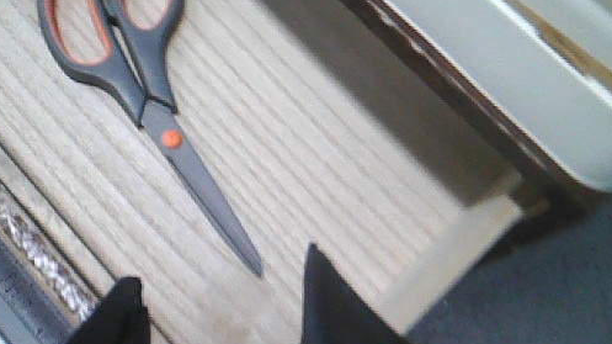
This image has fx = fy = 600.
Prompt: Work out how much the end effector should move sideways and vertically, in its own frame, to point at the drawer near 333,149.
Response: 5.4cm to the right / 3.7cm down

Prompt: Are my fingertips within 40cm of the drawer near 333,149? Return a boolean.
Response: True

